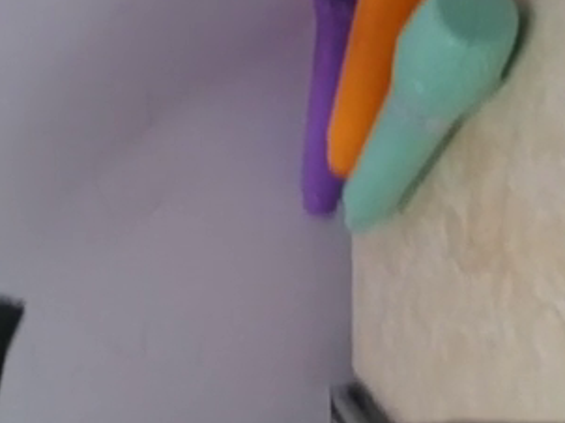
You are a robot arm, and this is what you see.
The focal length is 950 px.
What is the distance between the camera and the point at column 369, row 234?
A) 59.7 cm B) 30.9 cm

A

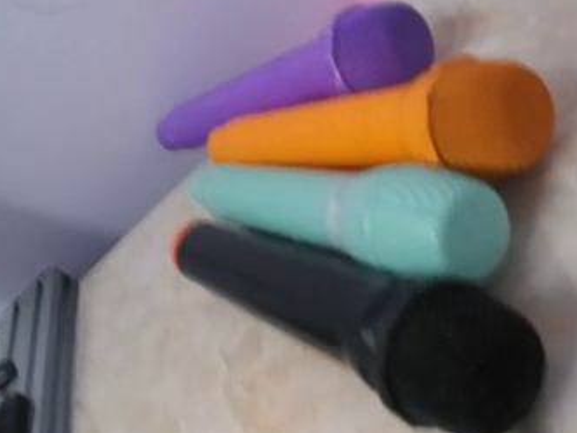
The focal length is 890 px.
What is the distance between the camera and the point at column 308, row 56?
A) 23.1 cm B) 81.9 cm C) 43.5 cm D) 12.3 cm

C

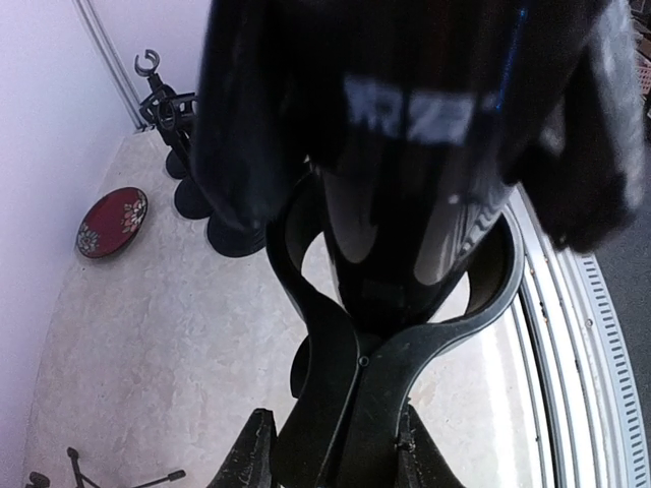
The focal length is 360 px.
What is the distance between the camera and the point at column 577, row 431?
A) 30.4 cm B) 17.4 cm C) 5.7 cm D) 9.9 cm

A

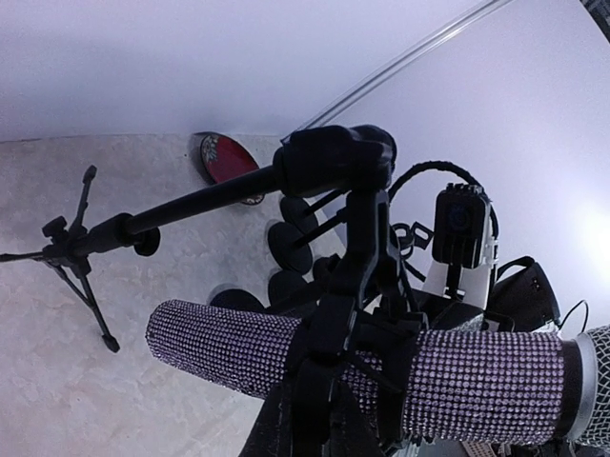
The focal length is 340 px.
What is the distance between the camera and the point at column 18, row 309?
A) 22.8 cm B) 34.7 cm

A

